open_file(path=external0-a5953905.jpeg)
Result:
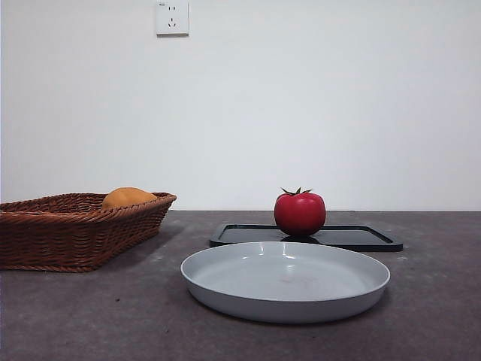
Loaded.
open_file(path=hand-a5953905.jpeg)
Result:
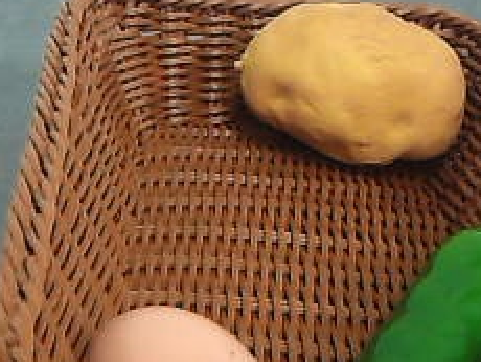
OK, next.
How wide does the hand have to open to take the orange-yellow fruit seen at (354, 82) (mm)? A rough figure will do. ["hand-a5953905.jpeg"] roughly 64 millimetres
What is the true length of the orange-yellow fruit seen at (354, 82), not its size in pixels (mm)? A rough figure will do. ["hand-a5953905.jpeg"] roughly 93 millimetres
